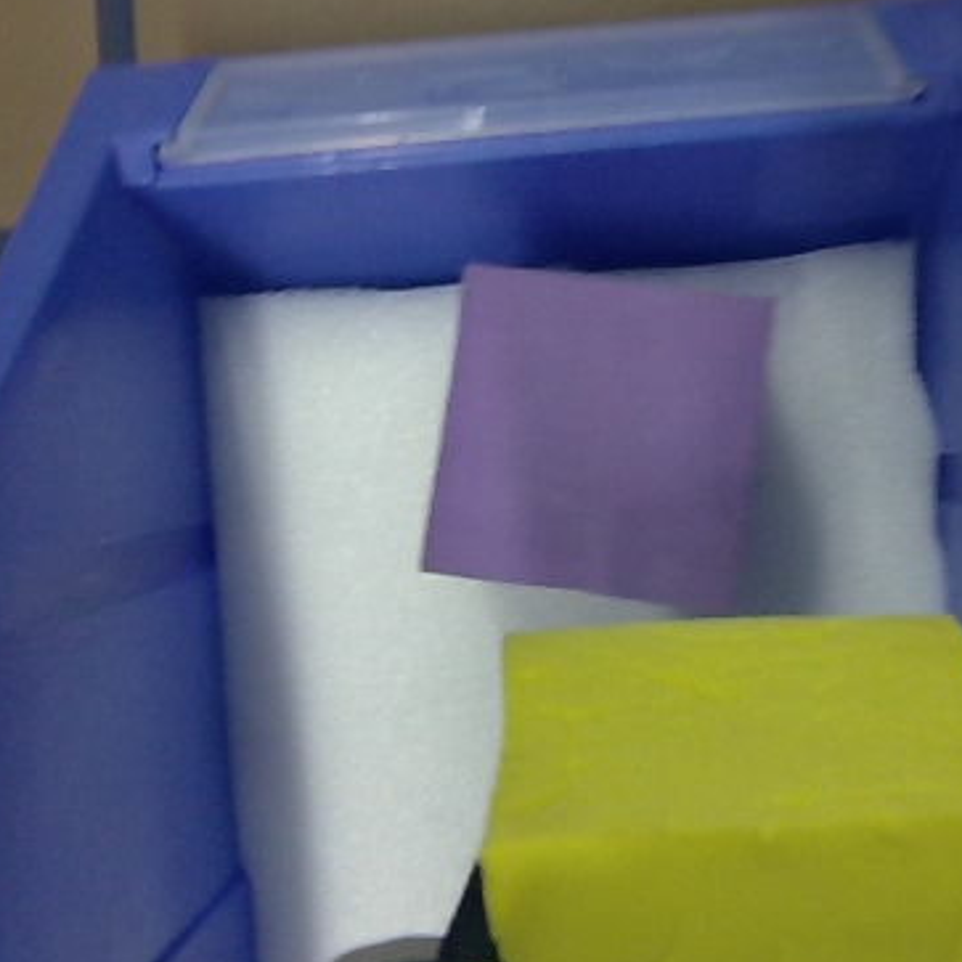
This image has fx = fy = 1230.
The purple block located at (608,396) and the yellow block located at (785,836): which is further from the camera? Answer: the purple block
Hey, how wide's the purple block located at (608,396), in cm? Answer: ~5.7 cm
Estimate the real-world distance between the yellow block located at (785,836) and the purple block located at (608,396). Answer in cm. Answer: ~12.3 cm
